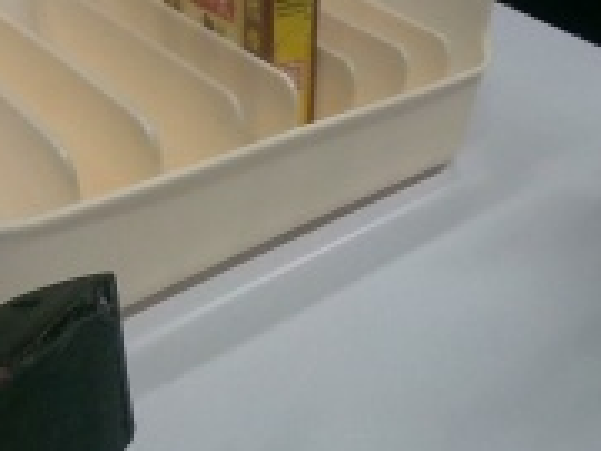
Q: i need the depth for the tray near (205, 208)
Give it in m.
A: Approximately 0.230 m.
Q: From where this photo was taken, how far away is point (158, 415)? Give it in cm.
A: It's roughly 20.8 cm from the lens.
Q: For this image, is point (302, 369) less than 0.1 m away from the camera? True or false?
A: False.
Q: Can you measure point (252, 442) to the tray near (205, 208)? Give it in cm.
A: Around 7.3 cm, point to point.
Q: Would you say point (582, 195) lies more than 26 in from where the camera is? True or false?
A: False.
